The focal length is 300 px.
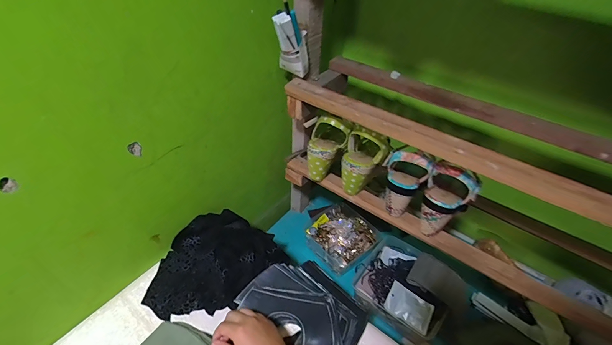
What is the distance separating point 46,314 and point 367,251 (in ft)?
2.09

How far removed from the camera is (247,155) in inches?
28.56

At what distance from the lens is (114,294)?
0.56m

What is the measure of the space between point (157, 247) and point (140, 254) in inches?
1.19

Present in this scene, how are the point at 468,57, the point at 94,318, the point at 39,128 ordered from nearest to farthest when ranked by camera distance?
the point at 39,128
the point at 94,318
the point at 468,57

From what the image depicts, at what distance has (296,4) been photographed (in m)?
0.58

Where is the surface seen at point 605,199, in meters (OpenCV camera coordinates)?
(0.390, 0.035, 0.396)

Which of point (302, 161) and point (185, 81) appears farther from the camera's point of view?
point (302, 161)

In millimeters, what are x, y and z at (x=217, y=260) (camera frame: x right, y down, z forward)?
(-172, 171, 591)

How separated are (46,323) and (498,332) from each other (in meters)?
0.84

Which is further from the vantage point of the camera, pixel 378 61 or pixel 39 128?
pixel 378 61

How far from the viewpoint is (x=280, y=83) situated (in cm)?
68.5

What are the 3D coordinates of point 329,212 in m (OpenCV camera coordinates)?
(0.068, 0.113, 0.858)

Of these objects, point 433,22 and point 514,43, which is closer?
point 514,43

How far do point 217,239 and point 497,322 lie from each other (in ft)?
2.12

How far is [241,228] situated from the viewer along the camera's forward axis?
65.2 cm

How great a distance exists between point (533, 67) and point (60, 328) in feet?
3.47

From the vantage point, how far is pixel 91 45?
36.8 centimetres

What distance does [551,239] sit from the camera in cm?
61.6

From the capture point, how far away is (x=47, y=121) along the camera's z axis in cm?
36.9

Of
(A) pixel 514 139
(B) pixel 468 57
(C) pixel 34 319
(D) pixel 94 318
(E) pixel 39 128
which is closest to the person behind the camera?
(E) pixel 39 128

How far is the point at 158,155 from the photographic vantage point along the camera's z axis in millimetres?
514

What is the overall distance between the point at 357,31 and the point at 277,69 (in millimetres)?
319
